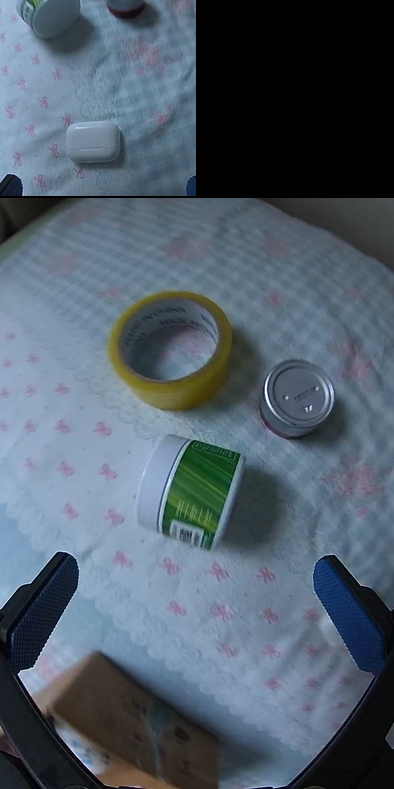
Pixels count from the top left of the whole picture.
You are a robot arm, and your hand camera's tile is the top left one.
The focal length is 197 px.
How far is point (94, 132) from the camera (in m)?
0.20
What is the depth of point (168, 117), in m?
0.20
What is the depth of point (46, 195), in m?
0.20
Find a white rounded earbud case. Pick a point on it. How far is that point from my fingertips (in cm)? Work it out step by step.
Where the fingertips would meet: pixel (105, 176), depth ~ 12.9 cm
White rounded earbud case: pixel (92, 141), depth ~ 19.6 cm
Ahead = object depth - fingertip depth = 19.6 - 12.9 = 6.7 cm
Right of the fingertips ~ -1.2 cm
Down from the fingertips ~ -1.7 cm
Straight-line distance = sqrt(ahead**2 + right**2 + down**2) = sqrt(6.7**2 + (-1.2)**2 + (-1.7)**2) = 7.0 cm
